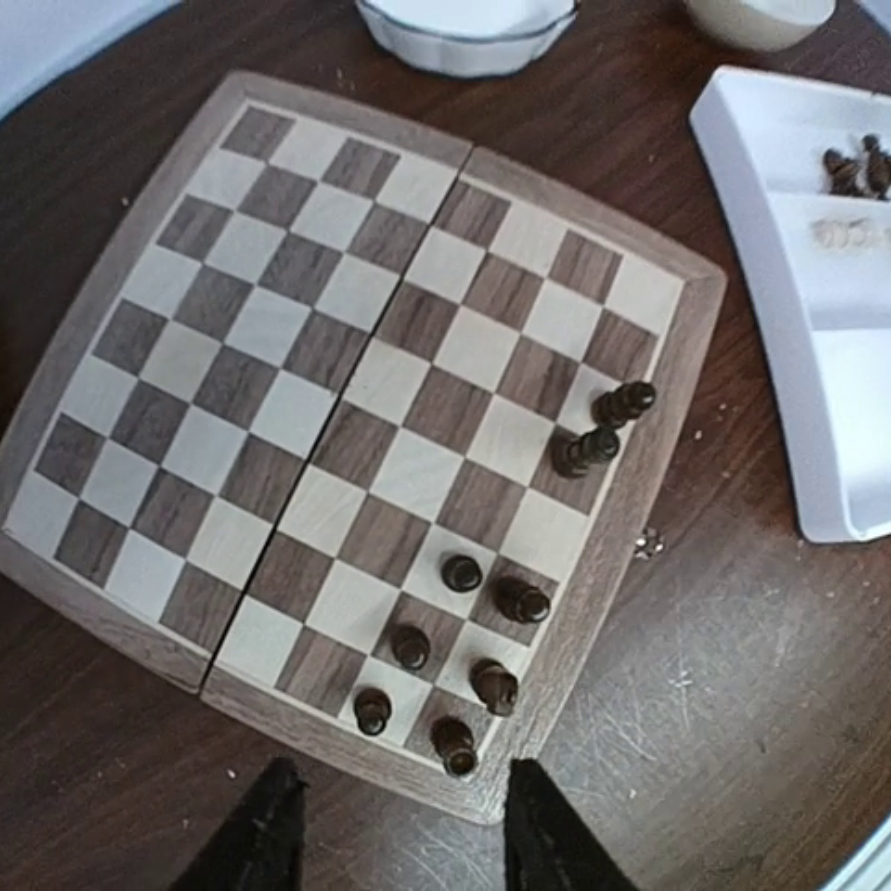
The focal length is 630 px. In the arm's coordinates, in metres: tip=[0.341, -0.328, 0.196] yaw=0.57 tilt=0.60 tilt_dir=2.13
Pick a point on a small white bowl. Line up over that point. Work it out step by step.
Small white bowl: at (763, 26)
Spot straight below the gripper: (403, 663)
Offset right in the image ≈ 0.222 m
Offset up in the image ≈ 0.348 m
Image right, in the arm's axes = (cos(yaw), sin(yaw)) = (cos(0.57), sin(0.57)) = (0.842, 0.540)
Image up, in the arm's axes = (-sin(yaw), cos(yaw)) = (-0.540, 0.842)
Move = offset right × image right + offset up × image up = 0.222 × (0.842, 0.540) + 0.348 × (-0.540, 0.842) = (-0.001, 0.413) m
Goal = tip + move = (0.341, -0.328) + (-0.001, 0.413) = (0.340, 0.085) m
Length of the move = √((-0.001)² + 0.413²) = 0.413 m
Lined up to begin with (within 0.02 m)? 0.413 ≥ 0.02, so no
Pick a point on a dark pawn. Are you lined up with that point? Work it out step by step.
Dark pawn: at (619, 407)
Spot straight below the gripper: (403, 663)
Offset right in the image ≈ 0.085 m
Offset up in the image ≈ 0.100 m
Image right, in the arm's axes = (cos(yaw), sin(yaw)) = (cos(0.57), sin(0.57)) = (0.842, 0.540)
Image up, in the arm's axes = (-sin(yaw), cos(yaw)) = (-0.540, 0.842)
Move = offset right × image right + offset up × image up = 0.085 × (0.842, 0.540) + 0.100 × (-0.540, 0.842) = (0.018, 0.130) m
Goal = tip + move = (0.341, -0.328) + (0.018, 0.130) = (0.359, -0.198) m
Length of the move = √(0.018² + 0.130²) = 0.131 m
Lined up (within 0.02 m)? 0.131 ≥ 0.02, so no
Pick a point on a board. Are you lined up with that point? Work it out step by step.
Board: at (327, 353)
Spot straight below the gripper: (403, 663)
Offset right in the image ≈ -0.033 m
Offset up in the image ≈ 0.129 m
Image right, in the arm's axes = (cos(yaw), sin(yaw)) = (cos(0.57), sin(0.57)) = (0.842, 0.540)
Image up, in the arm's axes = (-sin(yaw), cos(yaw)) = (-0.540, 0.842)
Move = offset right × image right + offset up × image up = -0.033 × (0.842, 0.540) + 0.129 × (-0.540, 0.842) = (-0.097, 0.091) m
Goal = tip + move = (0.341, -0.328) + (-0.097, 0.091) = (0.244, -0.237) m
Length of the move = √((-0.097)² + 0.091²) = 0.133 m
Lined up (within 0.02 m)? 0.133 ≥ 0.02, so no
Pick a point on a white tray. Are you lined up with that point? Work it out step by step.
White tray: at (875, 375)
Spot straight below the gripper: (403, 663)
Offset right in the image ≈ 0.276 m
Offset up in the image ≈ 0.138 m
Image right, in the arm's axes = (cos(yaw), sin(yaw)) = (cos(0.57), sin(0.57)) = (0.842, 0.540)
Image up, in the arm's axes = (-sin(yaw), cos(yaw)) = (-0.540, 0.842)
Move = offset right × image right + offset up × image up = 0.276 × (0.842, 0.540) + 0.138 × (-0.540, 0.842) = (0.158, 0.265) m
Goal = tip + move = (0.341, -0.328) + (0.158, 0.265) = (0.499, -0.063) m
Length of the move = √(0.158² + 0.265²) = 0.309 m
Lined up (within 0.02 m)? 0.309 ≥ 0.02, so no
